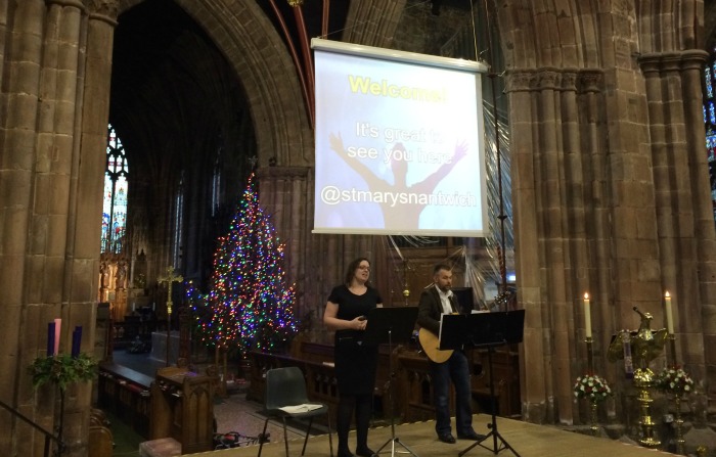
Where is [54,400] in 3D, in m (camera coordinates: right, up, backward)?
(-2.43, -1.38, -4.53)

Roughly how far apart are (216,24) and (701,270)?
11.4 metres

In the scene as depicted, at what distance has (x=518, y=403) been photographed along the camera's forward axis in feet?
23.5

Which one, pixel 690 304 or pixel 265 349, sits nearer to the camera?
pixel 690 304

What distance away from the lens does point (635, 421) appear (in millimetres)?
6547

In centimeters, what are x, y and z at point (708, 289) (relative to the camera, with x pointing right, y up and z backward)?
(431, -76, -696)

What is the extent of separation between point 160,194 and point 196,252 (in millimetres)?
4964

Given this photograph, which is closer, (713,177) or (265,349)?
(265,349)

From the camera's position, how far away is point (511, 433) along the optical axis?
17.0 ft

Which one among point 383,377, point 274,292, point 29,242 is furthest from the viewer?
point 274,292

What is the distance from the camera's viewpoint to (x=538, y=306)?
6.81 m

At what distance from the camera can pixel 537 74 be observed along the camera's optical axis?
24.0 feet

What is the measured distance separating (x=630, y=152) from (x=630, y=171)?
0.79 ft

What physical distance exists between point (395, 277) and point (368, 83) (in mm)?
8317

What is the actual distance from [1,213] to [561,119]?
623 centimetres

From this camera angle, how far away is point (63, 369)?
13.9ft

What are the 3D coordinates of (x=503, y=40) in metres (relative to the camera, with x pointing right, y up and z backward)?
(1.96, 2.53, -7.61)

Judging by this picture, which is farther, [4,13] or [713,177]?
[713,177]

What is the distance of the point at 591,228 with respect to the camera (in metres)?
7.08

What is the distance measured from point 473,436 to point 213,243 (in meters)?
18.1

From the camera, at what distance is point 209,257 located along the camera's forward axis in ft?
71.3

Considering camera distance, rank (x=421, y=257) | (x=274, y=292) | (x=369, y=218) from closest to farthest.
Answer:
(x=369, y=218)
(x=274, y=292)
(x=421, y=257)

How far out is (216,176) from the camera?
23.2m
